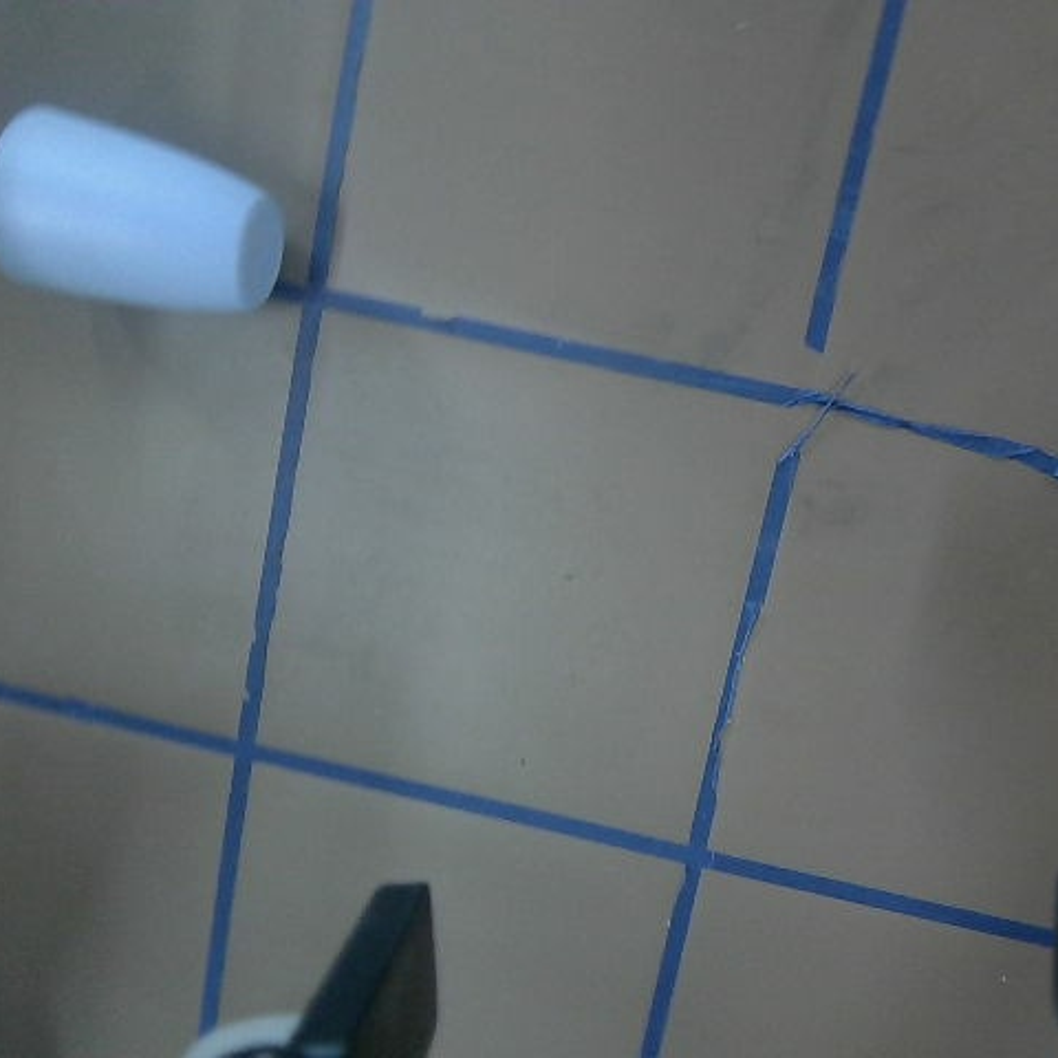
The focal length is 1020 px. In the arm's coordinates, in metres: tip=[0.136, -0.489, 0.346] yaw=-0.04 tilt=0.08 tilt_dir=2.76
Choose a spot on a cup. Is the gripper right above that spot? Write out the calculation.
Cup: pixel (95, 210)
Where the gripper would land: (746, 593)
Gap right in the image ~ -0.278 m
Gap up in the image ~ 0.182 m
Image right, in the arm's axes = (cos(yaw), sin(yaw)) = (cos(-0.04), sin(-0.04)) = (0.999, -0.040)
Image up, in the arm's axes = (-sin(yaw), cos(yaw)) = (0.040, 0.999)
Move = gap right * image right + gap up * image up = -0.278 * (0.999, -0.040) + 0.182 * (0.040, 0.999) = (-0.270, 0.193) m
New position = tip + move = (0.136, -0.489) + (-0.270, 0.193) = (-0.134, -0.296) m
Distance to move = sqrt((-0.270)**2 + 0.193**2) = 0.332 m
Lined up (within 0.02 m)? 0.332 >= 0.02, so no
